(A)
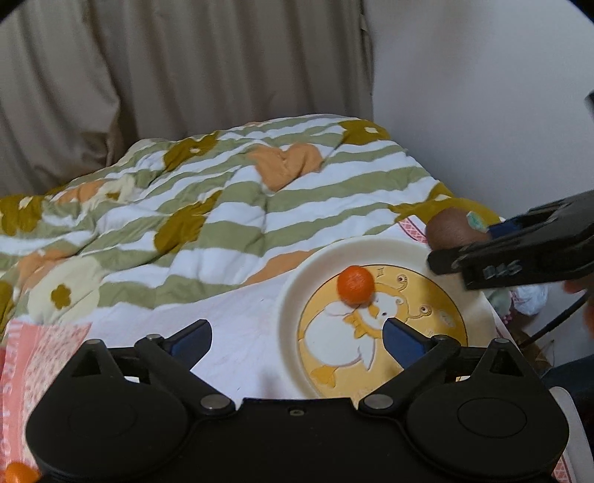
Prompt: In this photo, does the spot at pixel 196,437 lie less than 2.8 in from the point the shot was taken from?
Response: yes

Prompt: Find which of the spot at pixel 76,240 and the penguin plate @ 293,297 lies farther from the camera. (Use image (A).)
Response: spot at pixel 76,240

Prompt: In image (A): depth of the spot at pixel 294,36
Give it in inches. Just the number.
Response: 36.1

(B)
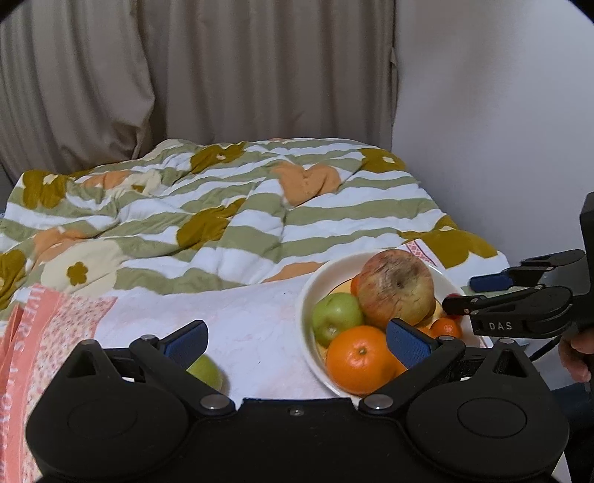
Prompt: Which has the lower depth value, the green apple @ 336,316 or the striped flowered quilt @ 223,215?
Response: green apple

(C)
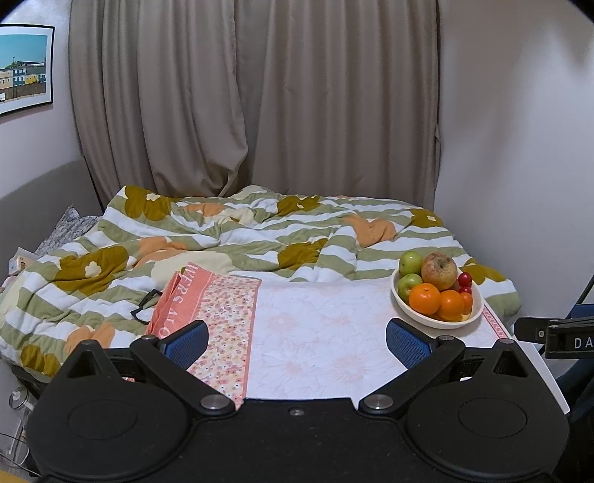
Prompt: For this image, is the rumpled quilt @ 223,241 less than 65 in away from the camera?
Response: yes

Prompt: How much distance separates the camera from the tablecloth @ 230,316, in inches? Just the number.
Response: 19.0

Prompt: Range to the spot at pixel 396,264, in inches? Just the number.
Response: 37.7

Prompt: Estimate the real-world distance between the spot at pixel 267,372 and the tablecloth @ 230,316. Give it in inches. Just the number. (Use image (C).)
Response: 5.5

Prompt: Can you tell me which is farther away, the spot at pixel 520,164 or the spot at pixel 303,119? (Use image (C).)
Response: spot at pixel 303,119

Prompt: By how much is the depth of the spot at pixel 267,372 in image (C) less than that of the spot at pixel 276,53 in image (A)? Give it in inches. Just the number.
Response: 22.7

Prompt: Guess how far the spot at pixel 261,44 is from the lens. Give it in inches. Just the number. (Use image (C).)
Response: 44.2

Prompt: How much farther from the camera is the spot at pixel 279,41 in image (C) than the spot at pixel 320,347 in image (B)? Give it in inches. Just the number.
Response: 32.9

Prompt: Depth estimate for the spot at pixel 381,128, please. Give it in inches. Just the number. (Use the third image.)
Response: 54.7

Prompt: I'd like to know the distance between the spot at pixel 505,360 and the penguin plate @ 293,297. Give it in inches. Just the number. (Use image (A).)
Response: 7.6

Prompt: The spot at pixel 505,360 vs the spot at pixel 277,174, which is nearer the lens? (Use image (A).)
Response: spot at pixel 505,360

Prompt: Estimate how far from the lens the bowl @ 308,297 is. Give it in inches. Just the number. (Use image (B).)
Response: 11.3

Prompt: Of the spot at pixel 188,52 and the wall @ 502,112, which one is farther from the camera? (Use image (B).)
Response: spot at pixel 188,52

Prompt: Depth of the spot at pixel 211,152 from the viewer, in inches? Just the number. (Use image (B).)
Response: 40.7

